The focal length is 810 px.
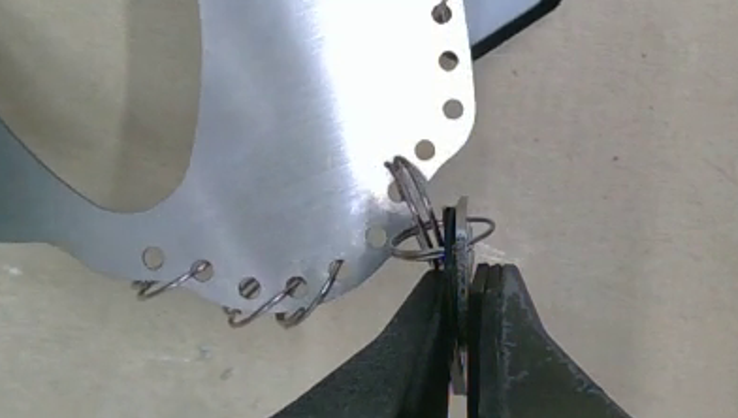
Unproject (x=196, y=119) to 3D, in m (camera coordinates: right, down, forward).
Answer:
(-0.040, -0.022, 0.203)

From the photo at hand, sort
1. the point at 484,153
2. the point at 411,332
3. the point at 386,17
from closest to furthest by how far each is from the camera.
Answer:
the point at 411,332, the point at 386,17, the point at 484,153

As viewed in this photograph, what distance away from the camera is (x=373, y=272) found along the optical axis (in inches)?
8.24

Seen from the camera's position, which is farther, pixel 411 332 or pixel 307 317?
pixel 307 317

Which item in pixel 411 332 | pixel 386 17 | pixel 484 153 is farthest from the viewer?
pixel 484 153

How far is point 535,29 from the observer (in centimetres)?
21.4

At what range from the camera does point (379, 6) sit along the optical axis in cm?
19.8

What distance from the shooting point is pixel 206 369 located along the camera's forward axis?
21.7 centimetres

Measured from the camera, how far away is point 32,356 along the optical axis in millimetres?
209

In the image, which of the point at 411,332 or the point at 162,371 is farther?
the point at 162,371

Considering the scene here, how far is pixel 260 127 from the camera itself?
202mm

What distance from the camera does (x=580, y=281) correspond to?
23.2 centimetres

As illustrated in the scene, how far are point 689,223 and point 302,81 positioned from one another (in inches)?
4.88

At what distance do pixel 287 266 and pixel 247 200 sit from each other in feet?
0.062

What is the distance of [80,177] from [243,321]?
0.051 m

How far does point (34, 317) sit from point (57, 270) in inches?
0.47

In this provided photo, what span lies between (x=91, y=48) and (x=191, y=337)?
0.074 metres

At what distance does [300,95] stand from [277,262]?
0.042m

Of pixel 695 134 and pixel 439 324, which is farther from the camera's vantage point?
pixel 695 134

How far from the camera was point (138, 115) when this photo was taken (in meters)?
0.201

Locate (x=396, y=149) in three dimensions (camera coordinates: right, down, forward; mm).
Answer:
(8, -15, 205)

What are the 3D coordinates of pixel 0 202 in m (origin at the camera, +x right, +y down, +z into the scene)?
(-0.081, -0.002, 0.199)

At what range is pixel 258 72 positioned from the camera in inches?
7.83
